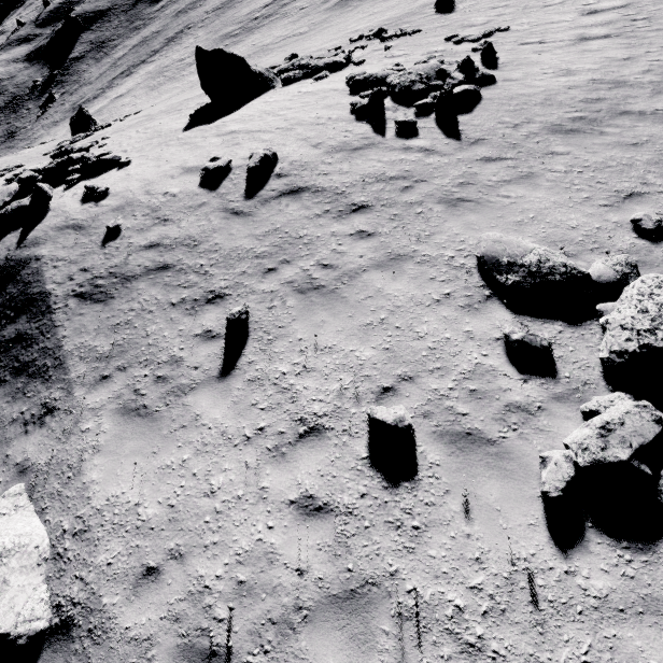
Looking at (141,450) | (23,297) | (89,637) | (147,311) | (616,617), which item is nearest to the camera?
(616,617)

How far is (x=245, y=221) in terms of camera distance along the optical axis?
9.38 metres

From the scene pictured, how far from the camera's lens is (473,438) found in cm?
499

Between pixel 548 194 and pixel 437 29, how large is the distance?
16720mm

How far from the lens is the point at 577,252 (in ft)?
22.2

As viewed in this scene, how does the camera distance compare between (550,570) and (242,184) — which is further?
(242,184)

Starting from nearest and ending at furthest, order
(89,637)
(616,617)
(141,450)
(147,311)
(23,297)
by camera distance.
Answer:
(616,617) → (89,637) → (141,450) → (147,311) → (23,297)

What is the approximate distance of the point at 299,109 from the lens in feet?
44.5

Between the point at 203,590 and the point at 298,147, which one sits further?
the point at 298,147

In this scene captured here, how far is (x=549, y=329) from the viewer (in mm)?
5849

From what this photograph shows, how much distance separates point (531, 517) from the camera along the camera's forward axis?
4.32 m

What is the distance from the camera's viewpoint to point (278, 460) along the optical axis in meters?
5.34

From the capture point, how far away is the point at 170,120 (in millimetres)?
17980

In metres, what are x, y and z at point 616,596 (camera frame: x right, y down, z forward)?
(3.14, 2.93, 3.77)

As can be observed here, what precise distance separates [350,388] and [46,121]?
102 meters

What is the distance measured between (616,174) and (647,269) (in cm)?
312

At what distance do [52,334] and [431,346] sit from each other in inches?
351

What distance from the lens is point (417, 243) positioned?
7.65 meters

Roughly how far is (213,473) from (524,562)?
4.40m

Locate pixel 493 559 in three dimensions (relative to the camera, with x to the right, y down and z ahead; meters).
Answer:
(1.97, 2.76, 4.15)

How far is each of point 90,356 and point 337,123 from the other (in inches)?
413

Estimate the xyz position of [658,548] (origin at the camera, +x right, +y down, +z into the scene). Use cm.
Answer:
(377, 250, 393)

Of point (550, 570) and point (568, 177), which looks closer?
point (550, 570)
